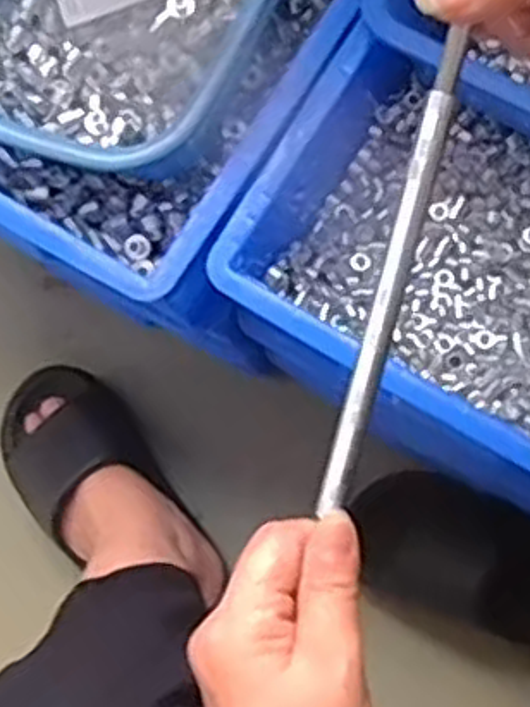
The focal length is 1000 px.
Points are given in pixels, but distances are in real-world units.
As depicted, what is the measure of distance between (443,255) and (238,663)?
378 millimetres

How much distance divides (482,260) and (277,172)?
16.0cm

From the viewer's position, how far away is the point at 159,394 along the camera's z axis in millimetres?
927

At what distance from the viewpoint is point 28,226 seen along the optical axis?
24.55 inches

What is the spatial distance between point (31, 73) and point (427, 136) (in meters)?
0.415

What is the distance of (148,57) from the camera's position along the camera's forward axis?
671 mm

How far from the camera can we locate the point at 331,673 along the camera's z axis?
1.218 ft

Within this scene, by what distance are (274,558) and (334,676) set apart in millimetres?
50

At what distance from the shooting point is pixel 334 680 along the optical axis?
0.370m

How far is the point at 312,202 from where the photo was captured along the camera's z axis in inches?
26.75

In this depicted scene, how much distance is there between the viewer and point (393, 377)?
0.578m

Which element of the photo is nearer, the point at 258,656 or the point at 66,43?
the point at 258,656

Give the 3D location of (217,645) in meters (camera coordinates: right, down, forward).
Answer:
(-0.017, 0.109, 0.382)

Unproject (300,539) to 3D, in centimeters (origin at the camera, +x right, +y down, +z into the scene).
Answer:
(1.4, 7.3, 39.8)

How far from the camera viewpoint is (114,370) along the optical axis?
0.935 metres

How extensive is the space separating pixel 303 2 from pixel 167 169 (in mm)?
155

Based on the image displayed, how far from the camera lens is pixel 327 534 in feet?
1.296

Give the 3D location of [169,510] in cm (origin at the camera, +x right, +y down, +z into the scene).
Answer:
(-7.2, 12.0, 78.6)

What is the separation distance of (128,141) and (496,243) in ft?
0.832
